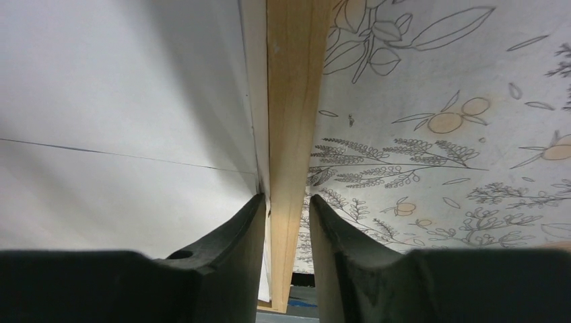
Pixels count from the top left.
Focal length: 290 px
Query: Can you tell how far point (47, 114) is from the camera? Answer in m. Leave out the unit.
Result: 0.129
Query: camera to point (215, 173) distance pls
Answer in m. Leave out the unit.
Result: 0.150
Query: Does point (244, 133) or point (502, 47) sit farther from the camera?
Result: point (244, 133)
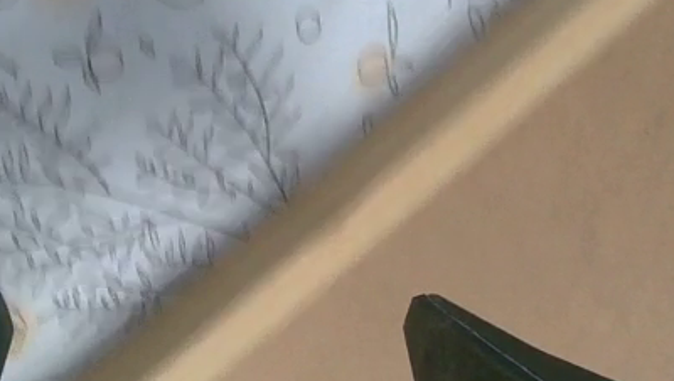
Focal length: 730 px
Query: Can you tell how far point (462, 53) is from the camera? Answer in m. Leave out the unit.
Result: 0.186
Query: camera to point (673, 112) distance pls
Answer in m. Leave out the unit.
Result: 0.249
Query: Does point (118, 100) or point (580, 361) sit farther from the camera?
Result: point (580, 361)
